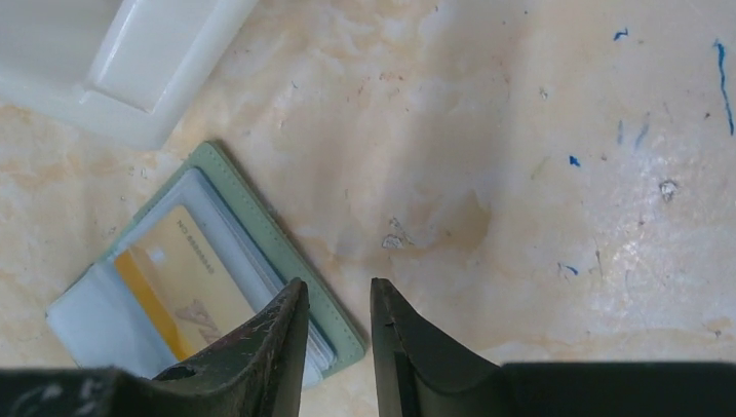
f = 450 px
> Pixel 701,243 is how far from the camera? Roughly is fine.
128 millimetres
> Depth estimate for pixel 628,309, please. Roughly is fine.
139 millimetres
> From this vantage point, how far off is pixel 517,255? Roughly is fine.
146 millimetres
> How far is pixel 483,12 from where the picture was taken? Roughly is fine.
133 millimetres
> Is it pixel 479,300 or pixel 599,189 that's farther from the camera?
pixel 479,300
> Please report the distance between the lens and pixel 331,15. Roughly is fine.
147 millimetres
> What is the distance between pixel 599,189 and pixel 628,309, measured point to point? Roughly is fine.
39 millimetres
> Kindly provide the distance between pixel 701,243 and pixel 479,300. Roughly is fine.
66 millimetres
